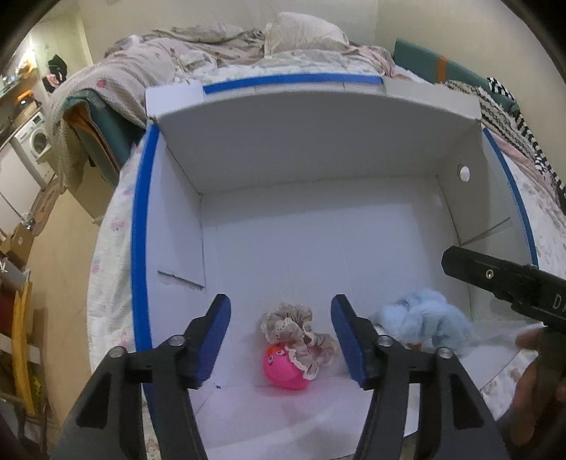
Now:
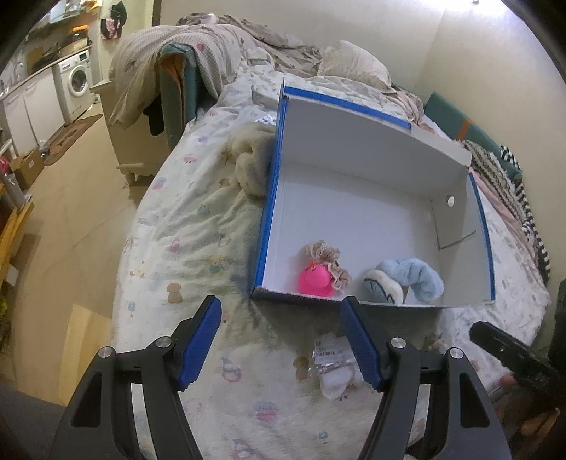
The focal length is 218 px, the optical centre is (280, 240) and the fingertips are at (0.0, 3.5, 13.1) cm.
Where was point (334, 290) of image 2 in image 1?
[308, 380]
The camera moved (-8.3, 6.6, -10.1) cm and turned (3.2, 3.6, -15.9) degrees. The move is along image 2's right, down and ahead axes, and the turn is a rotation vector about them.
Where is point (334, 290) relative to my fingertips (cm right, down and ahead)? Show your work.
Match in image 1: (308, 380)
Lens distortion: too large to triangulate
Depth ~ 25.3 cm
Right of the camera ~ 6.5 cm
Down from the camera ~ 6.0 cm
From the fingertips = (right, down, depth) - fingertips = (6.5, 6.0, 25.3) - (0.0, 3.5, 13.1) = (6.5, 2.5, 12.2) cm
Would closing now pinch that exact spot? no
